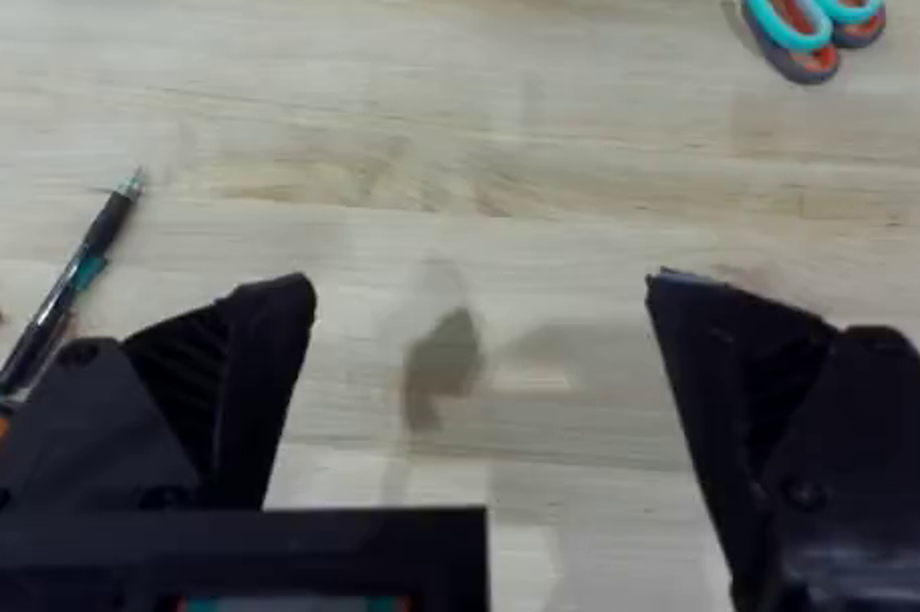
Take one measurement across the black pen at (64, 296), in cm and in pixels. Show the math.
True span ≈ 14.4 cm
Edge pixels: (3, 395), (142, 173)
Span in pixels = √((142 − 3)² + (395 − 173)²) = 262 px
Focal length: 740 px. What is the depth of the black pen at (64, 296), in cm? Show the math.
Depth = focal length × true span / span in pixels = 740 × 14.4 / 262 = 40.7 cm
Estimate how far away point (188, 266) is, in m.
0.426
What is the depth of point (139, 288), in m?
0.424
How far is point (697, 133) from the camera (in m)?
0.438
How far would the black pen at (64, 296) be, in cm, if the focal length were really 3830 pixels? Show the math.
Depth = focal length × true span / span in pixels = 3830 × 14.4 / 262 = 210.5 cm
